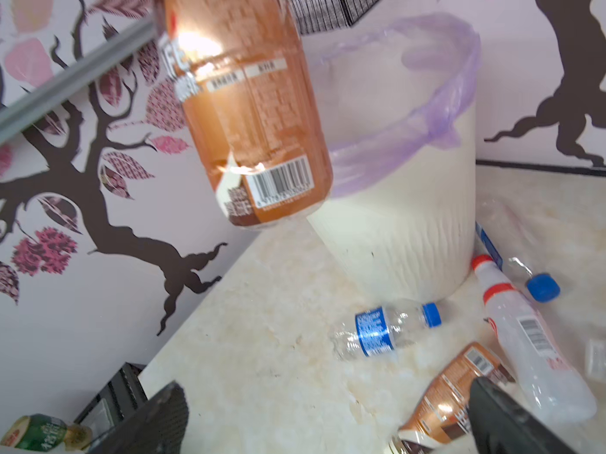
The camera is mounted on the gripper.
Does moving the blue-capped bottle at (386, 329) leftward, as the camera sees it, eat into the gap between it and the red-capped white bottle at (556, 390)?
No
From the camera's view, which way should the blue-capped bottle at (386, 329) be slid if it is meant to get closer to the red-capped white bottle at (556, 390) sideways: left or right?
Right
